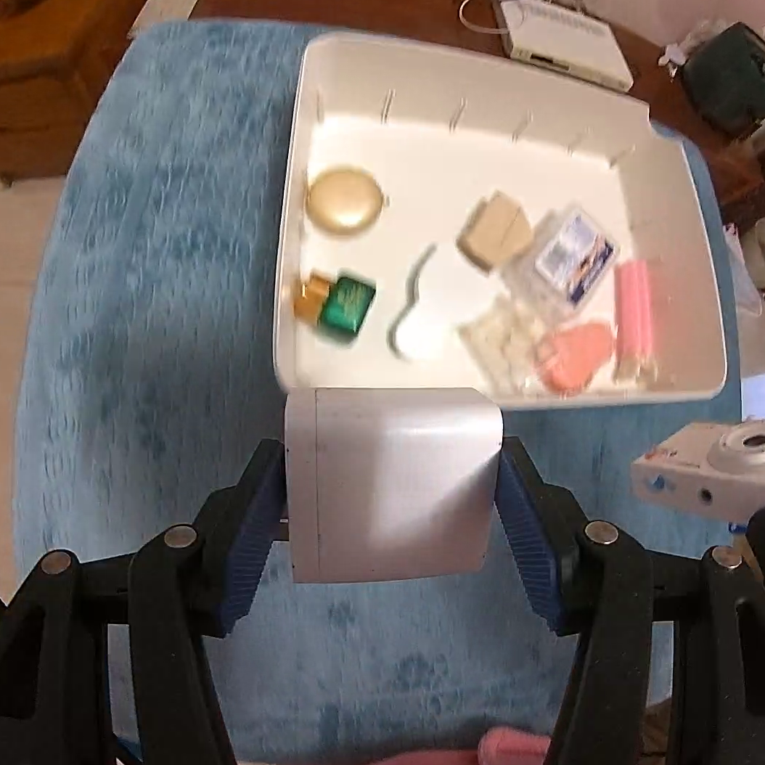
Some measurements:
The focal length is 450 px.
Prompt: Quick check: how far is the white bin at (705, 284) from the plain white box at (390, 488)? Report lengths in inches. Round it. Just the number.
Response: 12

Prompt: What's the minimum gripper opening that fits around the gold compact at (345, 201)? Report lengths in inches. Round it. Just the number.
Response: 2

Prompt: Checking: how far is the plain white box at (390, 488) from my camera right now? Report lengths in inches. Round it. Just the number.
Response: 4

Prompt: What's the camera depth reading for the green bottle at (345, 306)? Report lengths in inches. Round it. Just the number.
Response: 11

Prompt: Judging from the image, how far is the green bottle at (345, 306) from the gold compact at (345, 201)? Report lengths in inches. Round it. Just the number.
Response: 3

